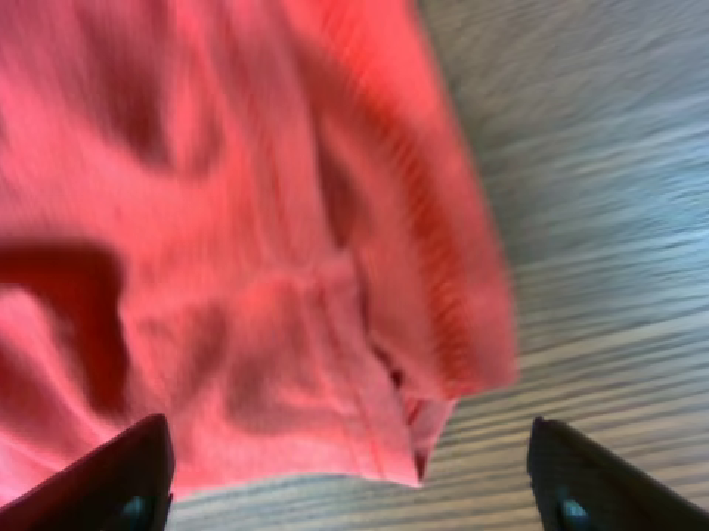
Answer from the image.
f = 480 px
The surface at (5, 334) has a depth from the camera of 115 mm.
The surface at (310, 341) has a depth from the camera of 107 mm.
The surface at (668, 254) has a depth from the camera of 97 mm.
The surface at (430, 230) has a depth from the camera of 94 mm.
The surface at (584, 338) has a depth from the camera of 109 mm.
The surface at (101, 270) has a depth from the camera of 105 mm.
